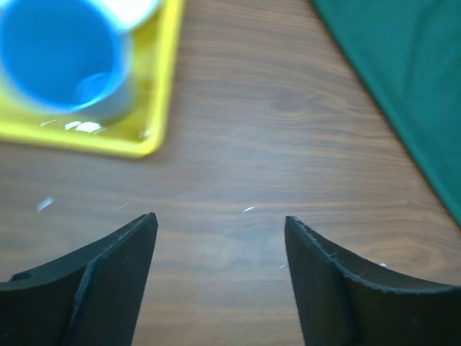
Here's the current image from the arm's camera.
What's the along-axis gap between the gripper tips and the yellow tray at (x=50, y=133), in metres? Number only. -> 0.118
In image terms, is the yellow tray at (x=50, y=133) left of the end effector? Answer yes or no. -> Yes.
